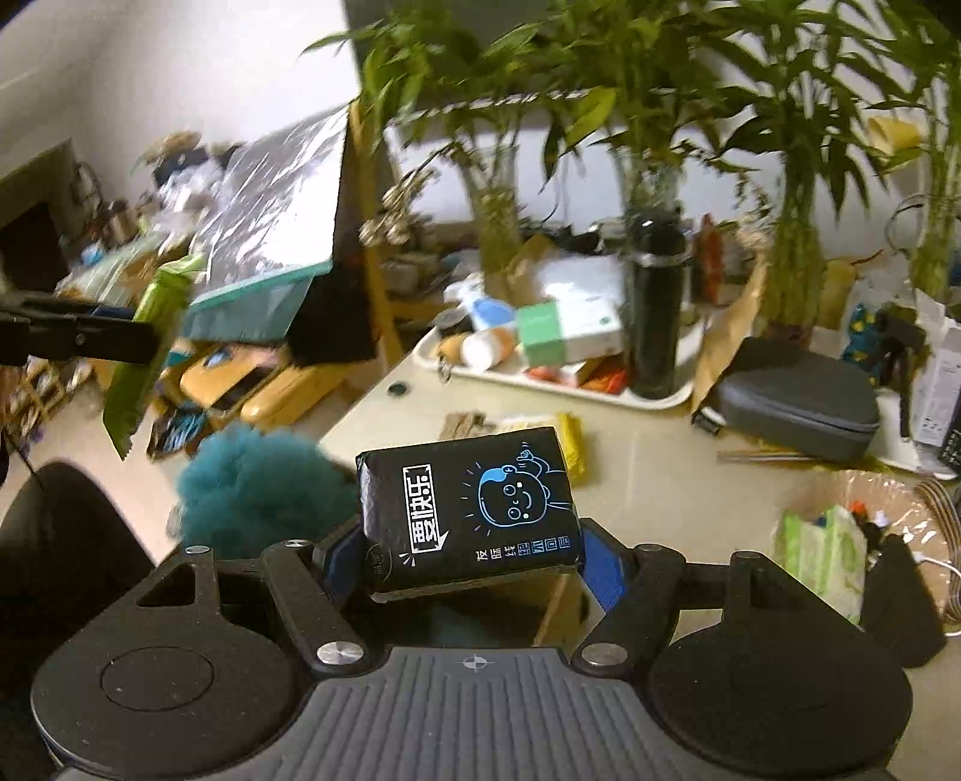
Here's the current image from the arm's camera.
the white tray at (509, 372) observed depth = 65.9 cm
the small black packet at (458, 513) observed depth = 12.0 cm
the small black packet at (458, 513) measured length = 5.9 cm
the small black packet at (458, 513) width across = 4.1 cm
